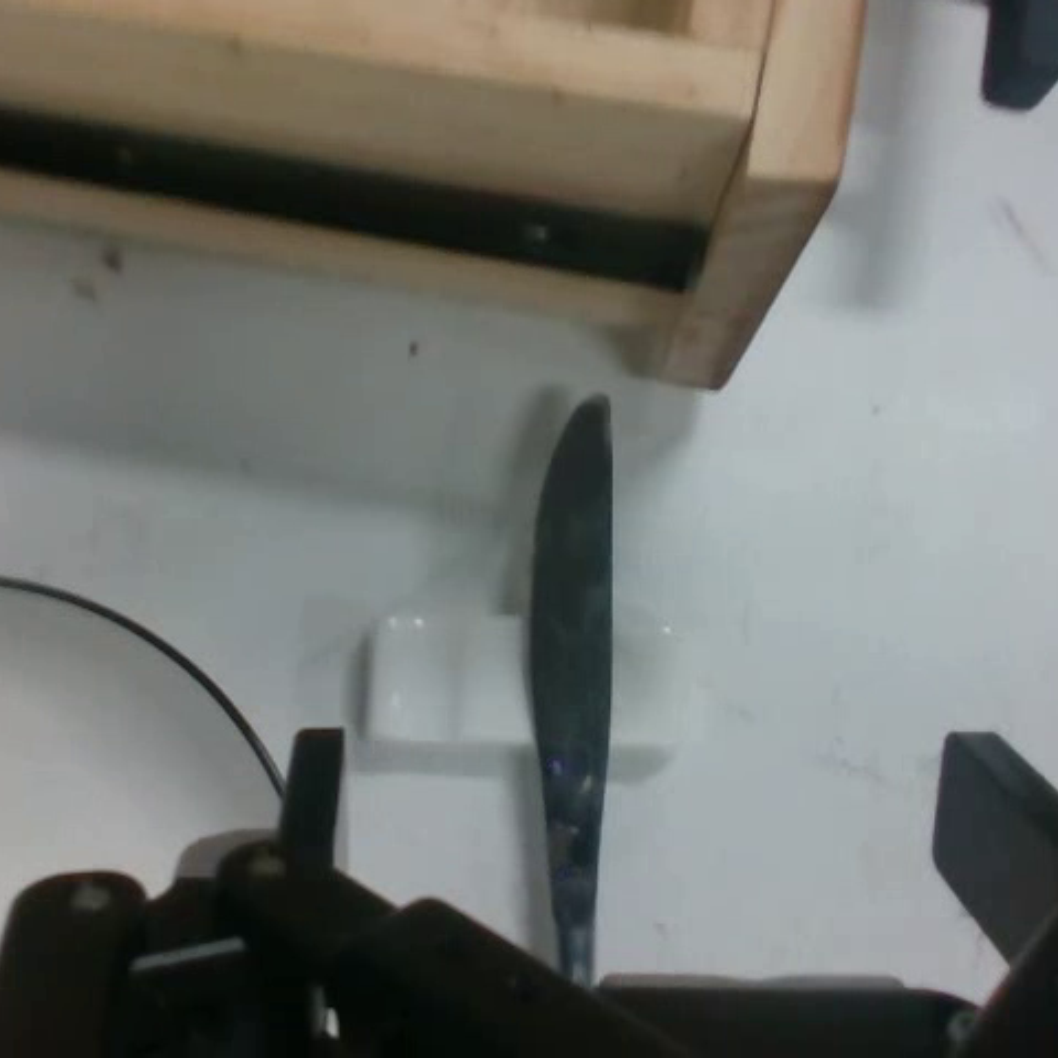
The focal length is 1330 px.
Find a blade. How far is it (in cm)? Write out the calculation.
Location: (569, 618)
Edges: (530, 691), (609, 691)
Span in the image = 609 - 530 = 79 px
Real span ≈ 1.8 cm
Distance = focal length * real span / span in the image = 1330 * 1.8 / 79 = 30.3 cm
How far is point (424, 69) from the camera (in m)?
0.237
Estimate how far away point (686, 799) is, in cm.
30.7
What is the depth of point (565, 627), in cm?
29.9
